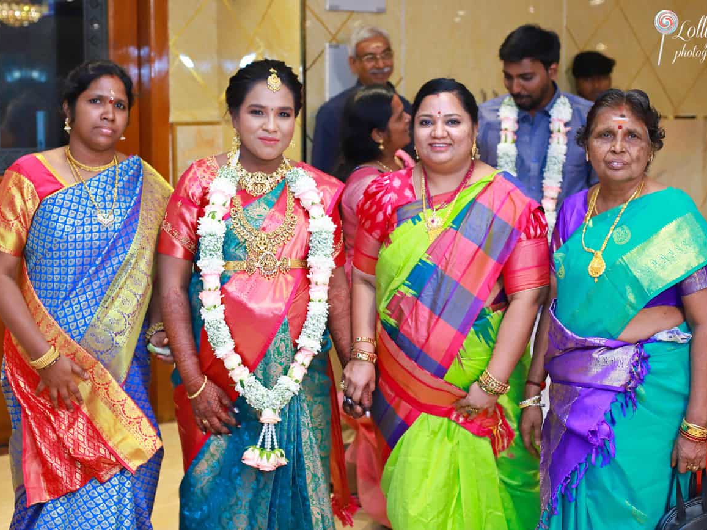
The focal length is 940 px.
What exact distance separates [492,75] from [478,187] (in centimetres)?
318

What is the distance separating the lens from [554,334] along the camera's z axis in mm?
2699

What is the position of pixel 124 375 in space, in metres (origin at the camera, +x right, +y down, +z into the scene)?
(-0.71, 0.34, 2.94)

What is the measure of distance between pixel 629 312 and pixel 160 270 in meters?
1.37

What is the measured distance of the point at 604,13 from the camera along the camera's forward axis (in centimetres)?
627

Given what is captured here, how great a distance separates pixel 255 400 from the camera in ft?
9.15

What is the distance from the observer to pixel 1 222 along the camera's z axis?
2.81m

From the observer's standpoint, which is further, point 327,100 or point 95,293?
point 327,100

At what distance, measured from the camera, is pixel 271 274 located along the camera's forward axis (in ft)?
9.25

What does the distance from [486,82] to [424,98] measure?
10.1 feet

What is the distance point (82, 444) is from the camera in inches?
113

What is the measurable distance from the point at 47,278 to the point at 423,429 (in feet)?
4.03

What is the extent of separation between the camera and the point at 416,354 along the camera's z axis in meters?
2.80

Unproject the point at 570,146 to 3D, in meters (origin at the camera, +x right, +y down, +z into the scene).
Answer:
(1.01, -0.55, 4.38)

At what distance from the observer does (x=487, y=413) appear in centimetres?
280

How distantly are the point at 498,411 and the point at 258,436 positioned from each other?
0.73 metres

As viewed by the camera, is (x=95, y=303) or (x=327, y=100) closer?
(x=95, y=303)

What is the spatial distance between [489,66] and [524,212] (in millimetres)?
3213

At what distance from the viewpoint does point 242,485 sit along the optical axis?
2846 millimetres

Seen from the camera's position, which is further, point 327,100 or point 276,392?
point 327,100

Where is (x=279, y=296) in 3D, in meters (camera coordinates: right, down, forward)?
(-0.22, 0.09, 2.82)
